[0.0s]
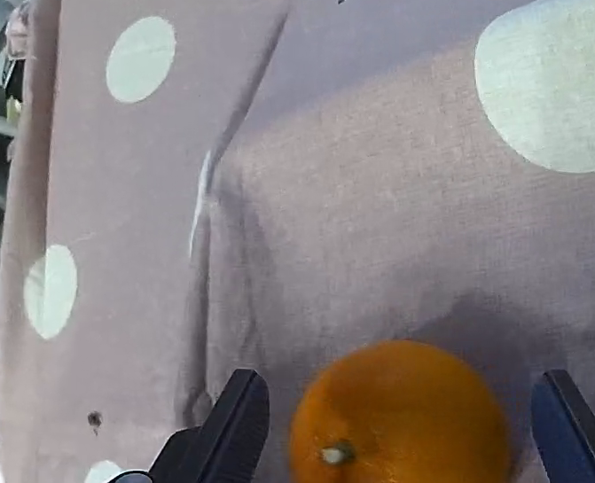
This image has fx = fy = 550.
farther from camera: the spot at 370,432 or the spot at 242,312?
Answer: spot at 242,312
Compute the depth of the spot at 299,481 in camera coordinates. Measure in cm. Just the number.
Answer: 13.5
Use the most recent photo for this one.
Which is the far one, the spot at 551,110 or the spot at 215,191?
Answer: spot at 215,191
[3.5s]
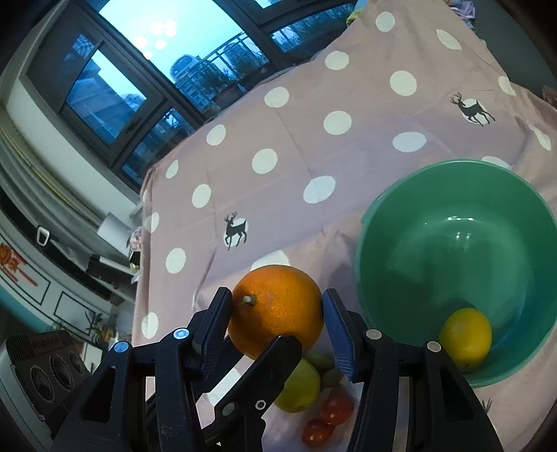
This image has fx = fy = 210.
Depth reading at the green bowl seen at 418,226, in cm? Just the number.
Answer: 20.3
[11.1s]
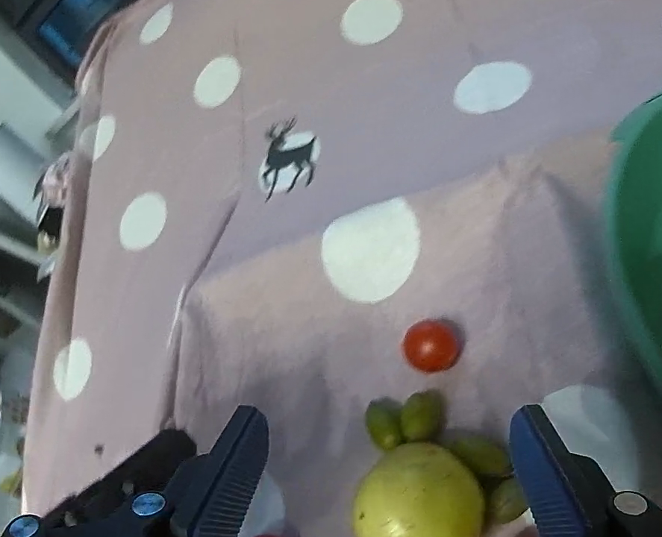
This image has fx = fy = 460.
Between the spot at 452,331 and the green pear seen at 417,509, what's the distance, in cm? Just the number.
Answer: 11.0
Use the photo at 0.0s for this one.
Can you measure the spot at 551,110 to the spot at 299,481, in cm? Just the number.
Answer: 13.4
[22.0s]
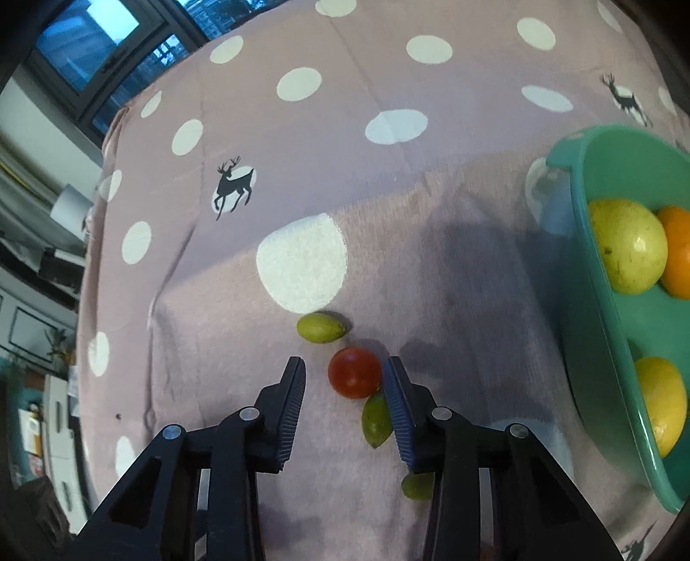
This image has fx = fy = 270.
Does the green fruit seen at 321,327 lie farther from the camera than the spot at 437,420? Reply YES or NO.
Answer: YES
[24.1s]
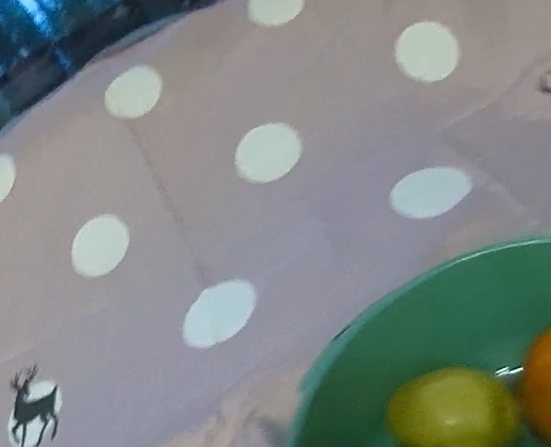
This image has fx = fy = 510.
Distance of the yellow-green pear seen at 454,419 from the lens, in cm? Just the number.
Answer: 19.6
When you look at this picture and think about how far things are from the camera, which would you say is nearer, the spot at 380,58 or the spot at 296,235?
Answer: spot at 296,235
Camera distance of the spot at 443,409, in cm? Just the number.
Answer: 20.1
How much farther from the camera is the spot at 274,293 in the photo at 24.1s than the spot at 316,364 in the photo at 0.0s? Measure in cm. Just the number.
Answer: 19.4
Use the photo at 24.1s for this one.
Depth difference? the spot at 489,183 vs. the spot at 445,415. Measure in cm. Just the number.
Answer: 18.6
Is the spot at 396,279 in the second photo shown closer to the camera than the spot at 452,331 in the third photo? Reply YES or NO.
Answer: YES
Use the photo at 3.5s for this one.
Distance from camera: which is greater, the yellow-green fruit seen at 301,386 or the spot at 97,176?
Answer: spot at 97,176
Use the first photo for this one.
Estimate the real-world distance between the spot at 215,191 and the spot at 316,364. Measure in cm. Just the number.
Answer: 8.9
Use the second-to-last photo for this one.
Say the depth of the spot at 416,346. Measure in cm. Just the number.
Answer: 13.2
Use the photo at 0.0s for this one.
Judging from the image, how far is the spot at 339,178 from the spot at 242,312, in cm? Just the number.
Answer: 6.5
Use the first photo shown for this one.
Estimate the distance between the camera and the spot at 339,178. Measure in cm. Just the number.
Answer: 21.0
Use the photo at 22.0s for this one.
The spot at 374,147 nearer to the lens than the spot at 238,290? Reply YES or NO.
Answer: NO
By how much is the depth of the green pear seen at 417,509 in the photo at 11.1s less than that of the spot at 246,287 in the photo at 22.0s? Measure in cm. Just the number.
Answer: 3.6
